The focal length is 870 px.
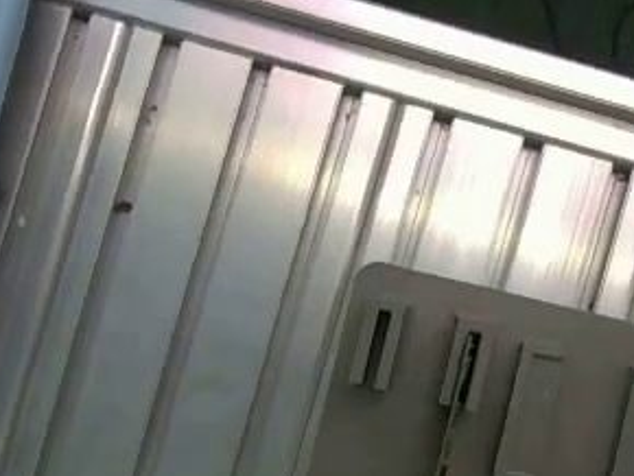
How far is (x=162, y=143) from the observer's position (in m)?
0.383

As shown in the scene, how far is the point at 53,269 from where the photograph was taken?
0.381 meters

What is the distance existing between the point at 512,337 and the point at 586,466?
0.061 meters

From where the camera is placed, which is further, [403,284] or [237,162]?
[237,162]

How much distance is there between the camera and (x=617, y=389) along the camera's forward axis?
1.114 ft

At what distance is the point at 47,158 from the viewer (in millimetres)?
391

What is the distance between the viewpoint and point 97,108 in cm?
38.9

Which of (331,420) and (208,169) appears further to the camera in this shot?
(208,169)

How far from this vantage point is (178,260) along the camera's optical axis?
14.84 inches

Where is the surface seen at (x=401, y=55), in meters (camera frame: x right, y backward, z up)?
(0.037, -0.380, 0.078)

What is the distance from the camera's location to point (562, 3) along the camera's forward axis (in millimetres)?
1202

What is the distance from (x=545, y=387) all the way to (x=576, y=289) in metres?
0.047

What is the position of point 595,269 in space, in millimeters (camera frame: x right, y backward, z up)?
(119, -358, -13)

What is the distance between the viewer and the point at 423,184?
0.374m

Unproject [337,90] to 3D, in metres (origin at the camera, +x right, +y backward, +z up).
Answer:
(0.010, -0.377, 0.062)

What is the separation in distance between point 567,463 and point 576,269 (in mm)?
82

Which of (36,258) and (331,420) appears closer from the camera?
(331,420)

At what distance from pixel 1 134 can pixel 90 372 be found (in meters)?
0.107

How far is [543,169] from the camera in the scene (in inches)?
14.27

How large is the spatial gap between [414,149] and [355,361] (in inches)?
3.79

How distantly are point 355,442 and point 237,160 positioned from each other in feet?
0.426
